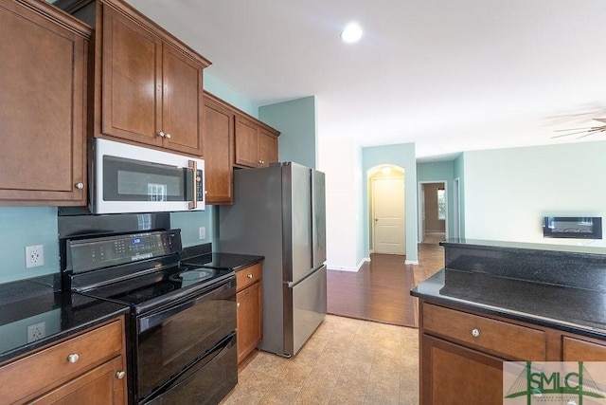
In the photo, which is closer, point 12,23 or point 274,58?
point 12,23

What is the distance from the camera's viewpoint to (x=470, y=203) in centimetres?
661

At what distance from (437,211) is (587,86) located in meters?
8.96

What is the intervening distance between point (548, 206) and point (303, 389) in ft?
22.9

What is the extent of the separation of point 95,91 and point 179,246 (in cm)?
118

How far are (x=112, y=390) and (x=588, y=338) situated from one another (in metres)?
1.96

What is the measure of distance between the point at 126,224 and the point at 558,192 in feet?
26.3

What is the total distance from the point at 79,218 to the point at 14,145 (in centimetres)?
56

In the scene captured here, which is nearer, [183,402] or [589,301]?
[589,301]

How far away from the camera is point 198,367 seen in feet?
5.22

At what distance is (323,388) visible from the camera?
197cm

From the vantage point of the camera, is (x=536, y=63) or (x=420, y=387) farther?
(x=536, y=63)

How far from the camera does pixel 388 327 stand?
9.39 feet

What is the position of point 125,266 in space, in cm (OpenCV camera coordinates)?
(-114, 41, 169)

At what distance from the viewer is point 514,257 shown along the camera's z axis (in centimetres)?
157

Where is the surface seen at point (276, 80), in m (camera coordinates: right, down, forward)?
(-0.28, -1.26, 2.70)

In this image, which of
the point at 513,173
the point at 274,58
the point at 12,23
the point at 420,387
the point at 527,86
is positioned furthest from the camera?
the point at 513,173

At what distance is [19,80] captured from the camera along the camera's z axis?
1.12 m

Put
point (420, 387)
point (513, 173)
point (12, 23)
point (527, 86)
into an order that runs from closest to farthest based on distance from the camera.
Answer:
point (12, 23)
point (420, 387)
point (527, 86)
point (513, 173)

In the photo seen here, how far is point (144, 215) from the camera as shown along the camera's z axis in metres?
1.91

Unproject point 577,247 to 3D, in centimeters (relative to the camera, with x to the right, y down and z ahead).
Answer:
(158, 26, 151)

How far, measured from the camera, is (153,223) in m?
1.97

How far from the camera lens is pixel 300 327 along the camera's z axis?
244 centimetres
